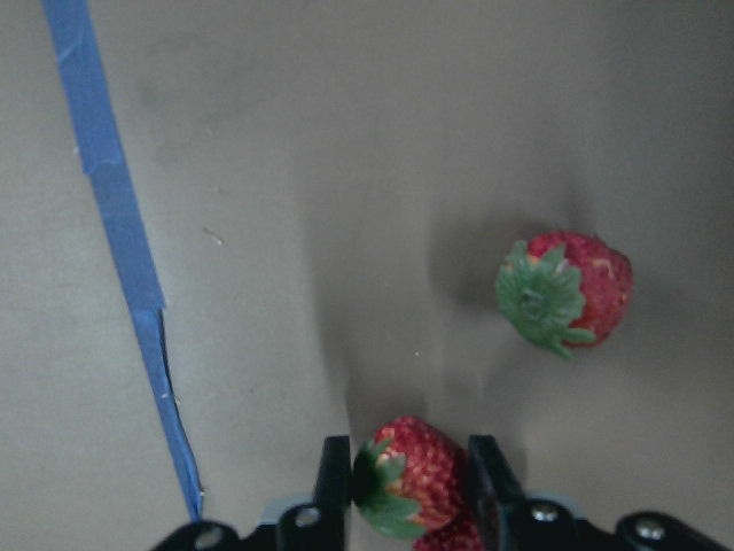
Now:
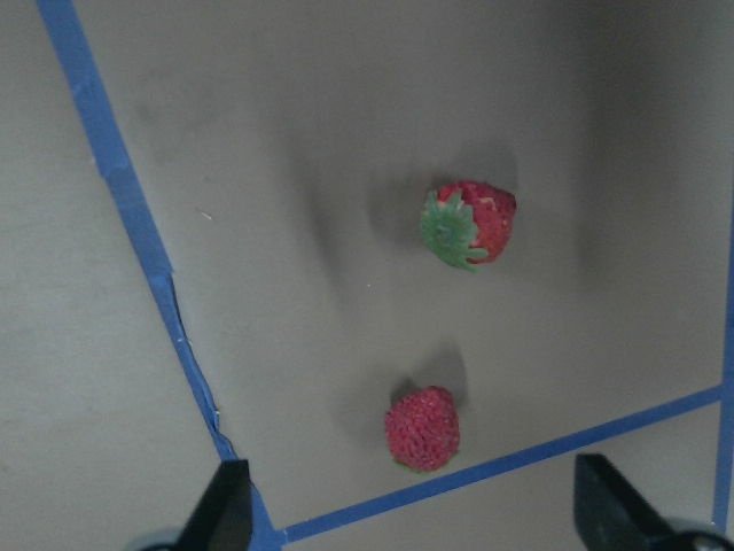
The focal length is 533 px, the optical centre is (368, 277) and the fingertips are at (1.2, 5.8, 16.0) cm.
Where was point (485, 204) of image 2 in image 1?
[598, 268]
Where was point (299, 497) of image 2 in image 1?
out of view
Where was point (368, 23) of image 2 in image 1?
[460, 7]
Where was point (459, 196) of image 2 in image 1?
[561, 253]
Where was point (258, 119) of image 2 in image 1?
[297, 119]
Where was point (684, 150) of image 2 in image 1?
out of view
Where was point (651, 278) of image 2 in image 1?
out of view
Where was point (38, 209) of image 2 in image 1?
[2, 207]
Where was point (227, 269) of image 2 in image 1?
[235, 311]
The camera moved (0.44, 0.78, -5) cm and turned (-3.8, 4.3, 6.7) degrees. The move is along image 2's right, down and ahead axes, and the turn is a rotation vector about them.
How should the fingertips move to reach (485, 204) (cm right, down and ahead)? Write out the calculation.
Same point in image 1: (598, 268)
Lens distortion: small
With the camera's turn undone = (598, 268) rotated by (3.8, -4.3, -6.7) degrees = (548, 209)
Disparity in x = 548 - 485 = 63 px
Pixels from centre = 548 - 368 = 180 px
Depth = (focal length * move right - pixels from centre * move ahead) / disparity = (533 * 0.44 - 180 * (-5)) / 63 = (234.52 - (-900)) / 63 = 1134.52 / 63 = 18.0 cm
Right of the camera = (x - centre x) * depth / focal length = (485 - 368) * 18.0 / 533 = 4.0 cm
Down from the camera = (y - centre y) * depth / focal length = (204 - 277) * 18.0 / 533 = -2.5 cm
Offset = (right, down, depth) - fingertips = (4.0, -2.5, 18.0) - (1.2, 5.8, 16.0) = (2.8, -8.3, 2.0) cm
Would closing now pinch that exact spot? no
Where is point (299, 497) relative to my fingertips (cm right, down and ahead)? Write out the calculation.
Same point in image 1: out of view, so can't triangulate
Estimated depth ≈ 24.0 cm
Right of the camera = (x - centre x) * depth / focal length = (299 - 368) * 24.0 / 533 = -3.1 cm
Down from the camera = (y - centre y) * depth / focal length = (497 - 277) * 24.0 / 533 = 9.9 cm
Offset = (right, down, depth) - fingertips = (-3.1, 9.9, 24.0) - (1.2, 5.8, 16.0) = (-4.3, 4.1, 8.0) cm
Would closing now pinch that exact spot? no
